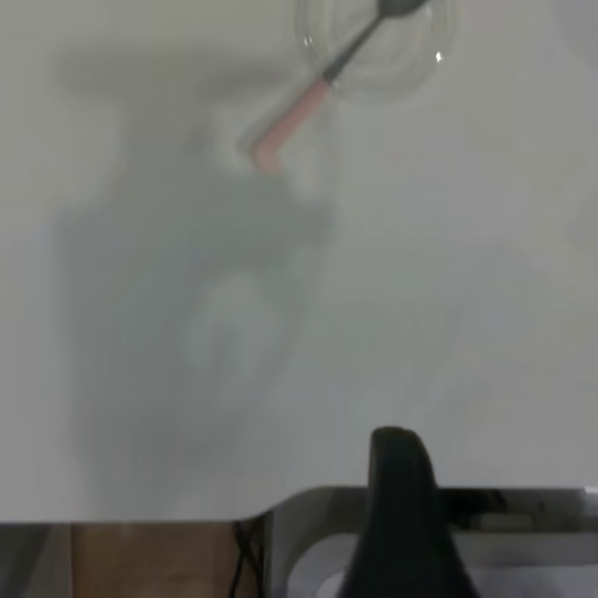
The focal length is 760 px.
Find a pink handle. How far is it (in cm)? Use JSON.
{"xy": [272, 140], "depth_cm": 45.9}
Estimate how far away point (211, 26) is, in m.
0.442
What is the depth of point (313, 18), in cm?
44.5
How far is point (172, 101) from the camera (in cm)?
44.9
